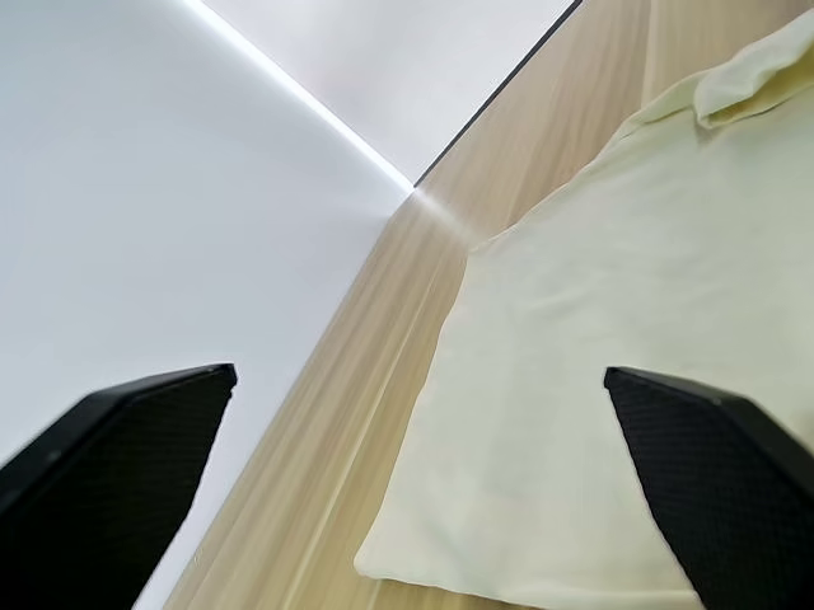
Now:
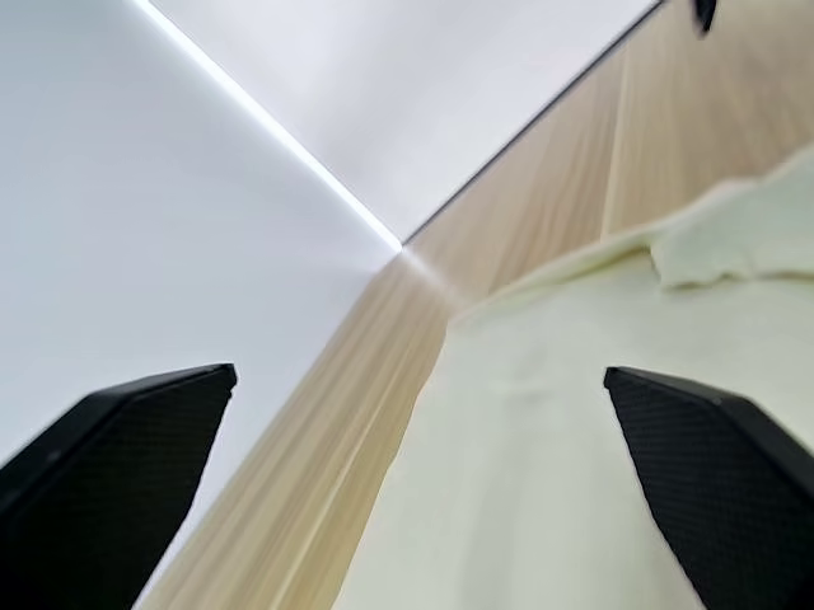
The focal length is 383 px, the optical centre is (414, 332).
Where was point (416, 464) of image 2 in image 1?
[443, 394]
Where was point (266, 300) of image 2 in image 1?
[281, 254]
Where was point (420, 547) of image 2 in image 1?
[452, 468]
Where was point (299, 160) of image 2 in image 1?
[300, 102]
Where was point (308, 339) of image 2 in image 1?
[327, 292]
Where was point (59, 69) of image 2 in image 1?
[45, 26]
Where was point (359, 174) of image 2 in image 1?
[364, 112]
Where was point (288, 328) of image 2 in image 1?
[306, 281]
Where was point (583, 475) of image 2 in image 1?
hidden
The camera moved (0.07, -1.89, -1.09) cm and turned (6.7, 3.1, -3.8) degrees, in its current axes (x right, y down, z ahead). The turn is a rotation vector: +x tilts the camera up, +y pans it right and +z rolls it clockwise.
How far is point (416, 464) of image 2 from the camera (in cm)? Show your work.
In image 1: (443, 394)
Lens distortion: small
Corrected for the turn = (443, 394) rotated by (-6.7, -3.1, 3.8) degrees = (417, 442)
Parallax in y = 442 - 464 = -22 px
Pixels from centre = 442 - 332 = 110 px
Depth = (focal length * move down - pixels from centre * move ahead) / parallax = (383 * (-1.89) - 110 * (-1.09)) / (-22) = (-723.87 - (-119.9)) / (-22) = -603.97 / (-22) = 27.5 cm
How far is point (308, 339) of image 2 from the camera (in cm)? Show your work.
In image 1: (327, 292)
Lens distortion: small
Corrected for the turn = (327, 292) rotated by (-6.7, -3.1, 3.8) degrees = (307, 330)
Parallax in y = 330 - 339 = -9 px, too small to triangulate
Estimated depth ~ 78.7 cm
